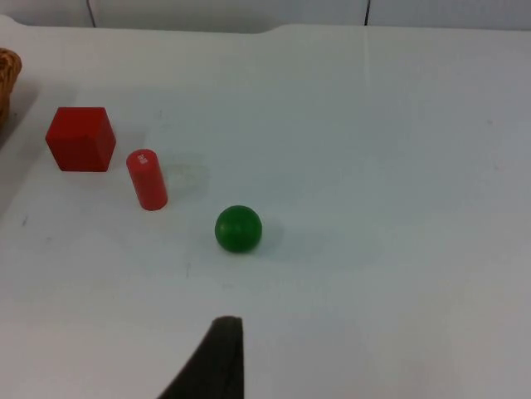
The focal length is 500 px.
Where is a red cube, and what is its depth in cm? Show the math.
Location: (80, 136)
Opposite edges: (46, 139), (114, 139)
Apparent span = 114 - 46 = 68 px
Real span ≈ 7.4 cm
Distance from the camera = focal length · real span / apparent span = 500 · 7.4 / 68 = 54.4 cm
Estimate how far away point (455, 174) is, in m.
0.54
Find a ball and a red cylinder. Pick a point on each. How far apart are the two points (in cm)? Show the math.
Ball: pixel (238, 224), depth ≈ 45.7 cm
Red cylinder: pixel (143, 161), depth ≈ 47.0 cm
Offset in the image plane ≈ 10.7 cm
Depth offset = 47.0 - 45.7 = 1.3 cm
Straight-line distance = √(offset in the image plane² + depth offset²) = √(10.7² + 1.3²) = 10.8 cm
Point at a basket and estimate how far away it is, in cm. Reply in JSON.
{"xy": [13, 68], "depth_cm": 56.5}
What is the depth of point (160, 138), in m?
0.58
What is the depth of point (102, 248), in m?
0.48
